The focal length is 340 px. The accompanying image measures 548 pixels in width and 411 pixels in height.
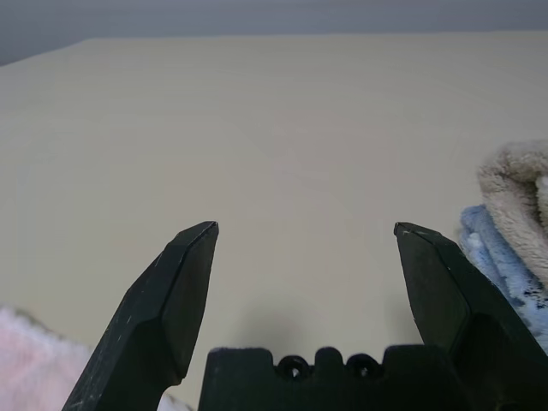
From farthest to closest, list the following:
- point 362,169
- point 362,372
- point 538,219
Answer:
point 362,169, point 538,219, point 362,372

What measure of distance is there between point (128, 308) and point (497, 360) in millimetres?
81

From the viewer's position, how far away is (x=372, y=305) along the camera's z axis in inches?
7.03

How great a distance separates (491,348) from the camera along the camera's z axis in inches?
2.84

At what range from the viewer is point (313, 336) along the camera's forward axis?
164 mm

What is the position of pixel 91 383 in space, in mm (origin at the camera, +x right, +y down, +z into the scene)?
(-33, 33, 62)

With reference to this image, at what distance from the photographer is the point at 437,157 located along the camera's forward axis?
311 millimetres

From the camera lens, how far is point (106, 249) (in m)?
0.224

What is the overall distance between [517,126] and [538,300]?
1.021ft

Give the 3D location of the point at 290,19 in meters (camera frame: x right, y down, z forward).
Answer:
(0.051, -0.438, 0.785)

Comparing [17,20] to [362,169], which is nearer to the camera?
[362,169]

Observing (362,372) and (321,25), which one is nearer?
(362,372)

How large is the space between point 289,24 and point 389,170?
0.639 metres

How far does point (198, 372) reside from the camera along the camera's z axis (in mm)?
153

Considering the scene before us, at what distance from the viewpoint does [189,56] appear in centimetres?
75.4

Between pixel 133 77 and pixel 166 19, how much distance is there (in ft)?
1.093

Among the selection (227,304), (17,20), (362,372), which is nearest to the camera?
(362,372)

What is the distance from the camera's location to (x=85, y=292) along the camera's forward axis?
0.635 feet

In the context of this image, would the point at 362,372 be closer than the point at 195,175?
Yes

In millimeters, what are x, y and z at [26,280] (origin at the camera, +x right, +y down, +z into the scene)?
(-147, 45, 203)

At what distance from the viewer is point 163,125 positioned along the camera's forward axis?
408mm

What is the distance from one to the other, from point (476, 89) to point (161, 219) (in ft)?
1.545
